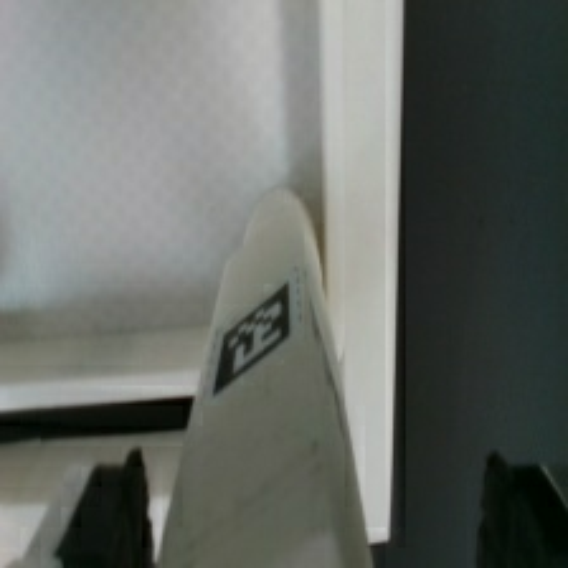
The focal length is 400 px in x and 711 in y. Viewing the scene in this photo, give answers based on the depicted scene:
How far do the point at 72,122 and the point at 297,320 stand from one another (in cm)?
12.6

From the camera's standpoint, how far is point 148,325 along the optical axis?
0.188m

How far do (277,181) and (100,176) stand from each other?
77 mm

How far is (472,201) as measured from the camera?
0.179 metres

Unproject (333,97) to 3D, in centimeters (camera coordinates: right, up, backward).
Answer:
(1.6, 3.7, -14.4)

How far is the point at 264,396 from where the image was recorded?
82 mm

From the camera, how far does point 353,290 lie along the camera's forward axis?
0.160m

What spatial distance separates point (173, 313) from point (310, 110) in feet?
0.268

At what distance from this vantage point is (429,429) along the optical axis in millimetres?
203

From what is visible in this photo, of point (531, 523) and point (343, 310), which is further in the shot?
point (343, 310)

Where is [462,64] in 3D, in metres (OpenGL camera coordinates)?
(0.073, 0.050, -0.168)

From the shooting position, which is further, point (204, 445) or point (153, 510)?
point (153, 510)

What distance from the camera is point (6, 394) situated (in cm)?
16.6

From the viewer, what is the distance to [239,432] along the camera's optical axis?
77mm

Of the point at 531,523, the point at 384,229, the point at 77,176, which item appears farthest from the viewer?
the point at 77,176

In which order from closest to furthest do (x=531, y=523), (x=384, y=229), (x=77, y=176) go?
(x=531, y=523)
(x=384, y=229)
(x=77, y=176)

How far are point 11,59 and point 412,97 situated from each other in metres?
0.167

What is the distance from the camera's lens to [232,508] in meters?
0.065

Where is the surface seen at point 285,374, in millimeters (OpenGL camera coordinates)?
(-1, -11, -84)

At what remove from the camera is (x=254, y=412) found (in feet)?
0.260

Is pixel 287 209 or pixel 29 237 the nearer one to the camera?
pixel 287 209

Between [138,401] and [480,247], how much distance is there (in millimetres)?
168

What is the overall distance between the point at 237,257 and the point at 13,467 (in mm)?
138
